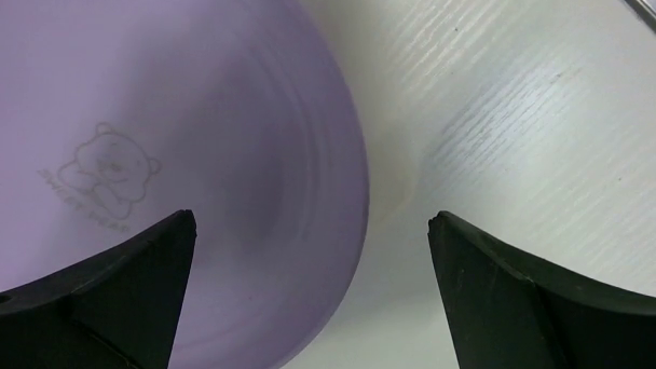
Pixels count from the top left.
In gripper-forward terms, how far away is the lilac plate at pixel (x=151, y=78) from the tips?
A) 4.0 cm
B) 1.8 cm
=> A) 4.0 cm
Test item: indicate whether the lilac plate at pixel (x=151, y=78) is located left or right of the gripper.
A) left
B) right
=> A) left
